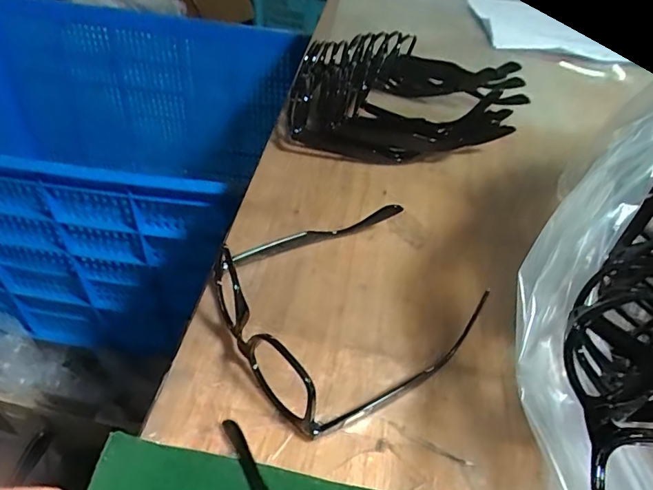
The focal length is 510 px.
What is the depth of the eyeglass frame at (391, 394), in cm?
35.0
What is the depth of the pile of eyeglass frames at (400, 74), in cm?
52.5
